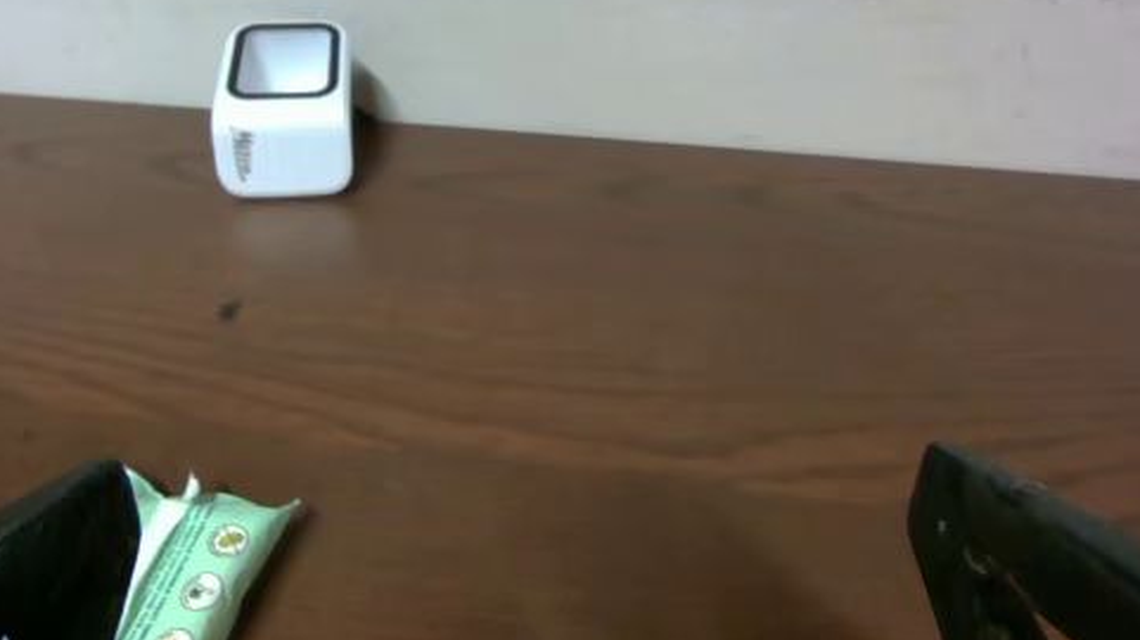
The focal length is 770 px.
If a printed copy of the photo were rotated by 180 degrees once, where would the white barcode scanner be, right or left?
Options: right | left
right
To set a sponge in the same half of the image as the white barcode scanner, should the robot put it in the right or left half?
Options: left | right
left
Consider two claims. First: the white barcode scanner is farther from the lens than the green packet near [209, 539]. Second: the green packet near [209, 539] is farther from the lens than the white barcode scanner. Which one is correct, the first claim or the second claim?
Options: the first claim | the second claim
the first claim
